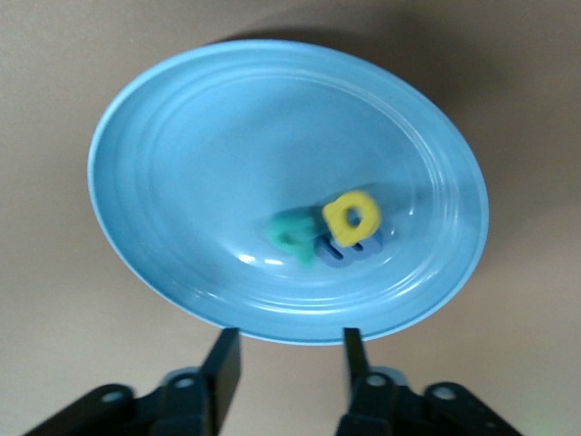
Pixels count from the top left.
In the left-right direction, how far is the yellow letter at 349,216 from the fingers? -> right 2.8 centimetres
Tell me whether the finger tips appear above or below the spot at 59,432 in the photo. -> above
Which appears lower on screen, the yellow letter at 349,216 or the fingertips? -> the fingertips
